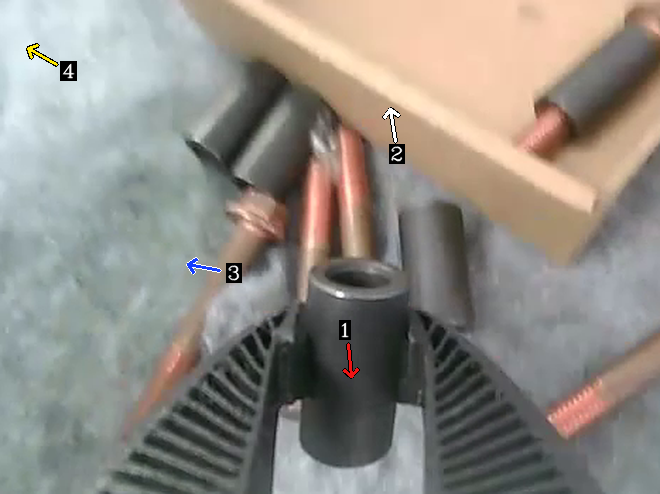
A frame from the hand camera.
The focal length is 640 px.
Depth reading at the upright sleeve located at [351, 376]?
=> Around 11.1 cm.
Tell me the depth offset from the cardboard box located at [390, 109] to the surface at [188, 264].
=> The gap is 3.5 cm.
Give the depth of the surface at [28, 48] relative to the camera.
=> About 24.5 cm.
